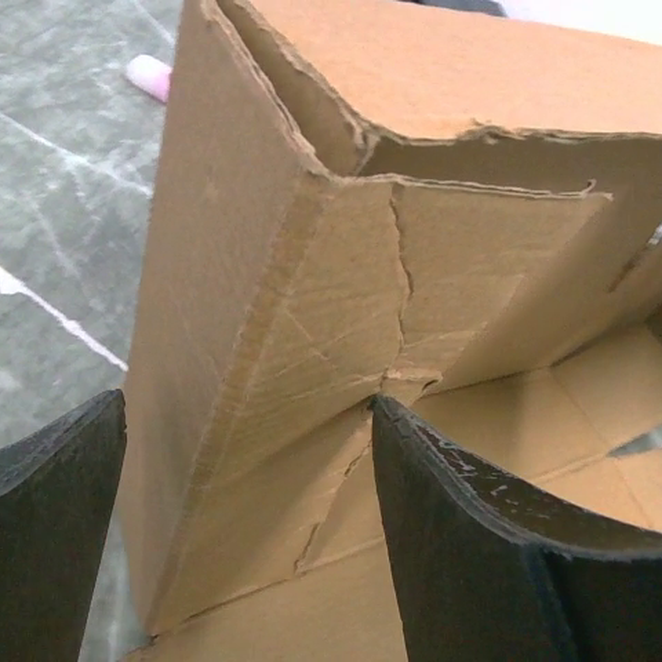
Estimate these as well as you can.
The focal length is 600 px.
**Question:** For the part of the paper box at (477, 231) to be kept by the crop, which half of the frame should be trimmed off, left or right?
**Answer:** Left.

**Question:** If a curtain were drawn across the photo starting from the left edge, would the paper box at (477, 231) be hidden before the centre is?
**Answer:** No.

